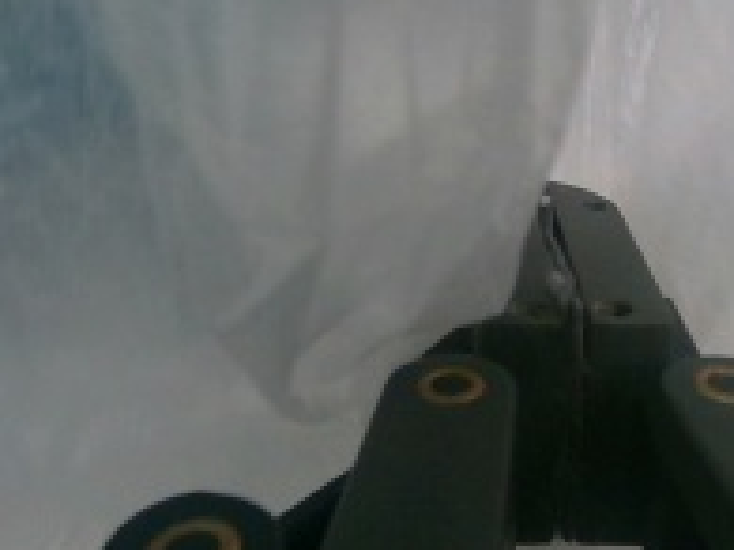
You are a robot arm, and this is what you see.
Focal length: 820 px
Pixel (x=479, y=457) is at a depth of 6.4 cm.
The distance from the camera to pixel (x=589, y=465) is 7.9 cm.
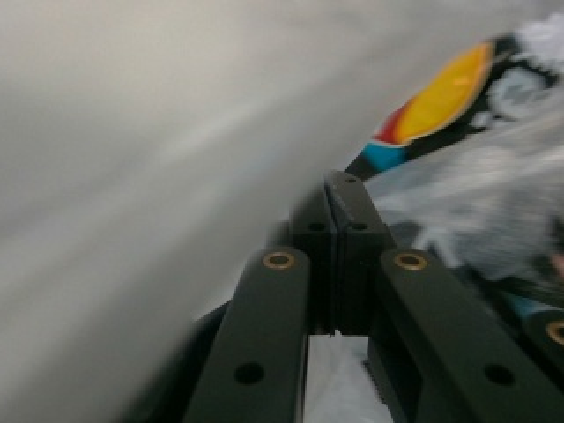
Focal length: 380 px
Pixel (x=30, y=270) is at a depth of 18.7 cm.
The distance from the camera to pixel (x=110, y=344) is 17.4 cm.
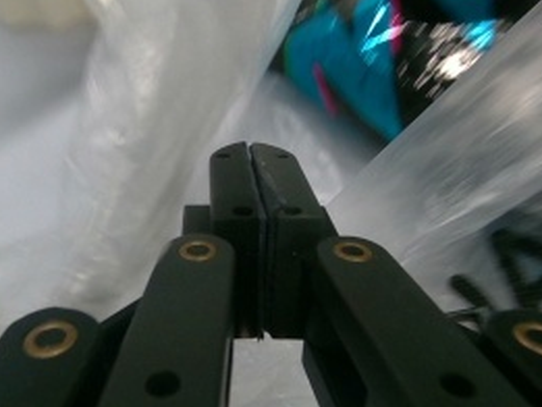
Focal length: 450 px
Pixel (x=194, y=401) is at a depth of 4.9 cm.
The distance from the camera to pixel (x=185, y=300) is 6.5 cm.
